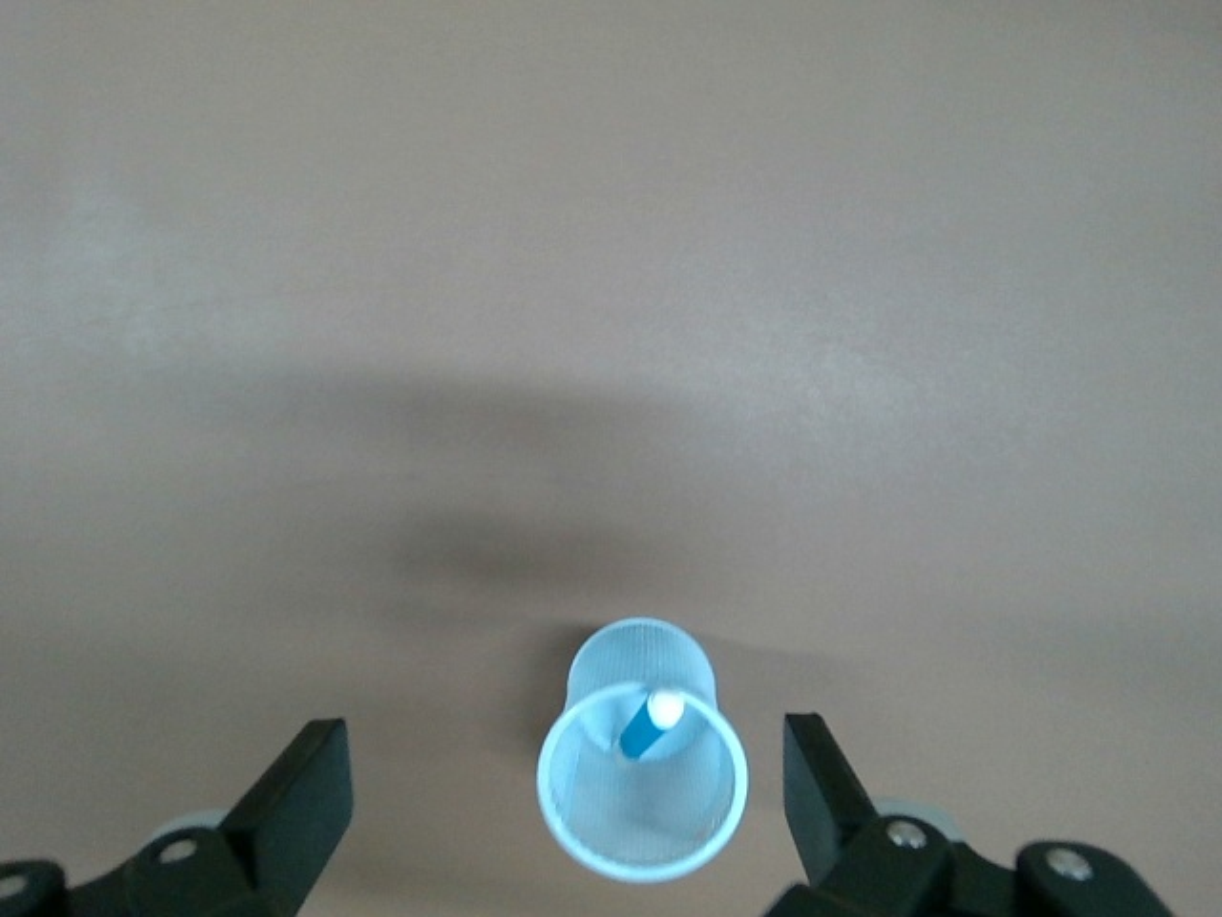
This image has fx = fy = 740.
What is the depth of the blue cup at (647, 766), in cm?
35.8
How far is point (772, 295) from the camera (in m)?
0.387
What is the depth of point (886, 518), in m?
0.393
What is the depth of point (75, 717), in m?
0.433
